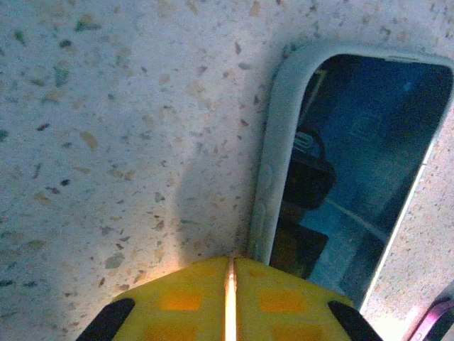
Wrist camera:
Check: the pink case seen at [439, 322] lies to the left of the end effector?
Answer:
Nope.
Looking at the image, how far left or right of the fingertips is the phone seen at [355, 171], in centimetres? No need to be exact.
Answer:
Right by 5 cm.
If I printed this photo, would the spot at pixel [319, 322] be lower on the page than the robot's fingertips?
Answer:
Yep.
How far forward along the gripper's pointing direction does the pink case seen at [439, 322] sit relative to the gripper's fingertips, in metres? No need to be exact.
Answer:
Around 0.10 m.
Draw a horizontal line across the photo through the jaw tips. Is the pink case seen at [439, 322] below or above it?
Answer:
Below.
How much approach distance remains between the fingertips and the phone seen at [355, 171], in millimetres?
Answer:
Around 24 mm.
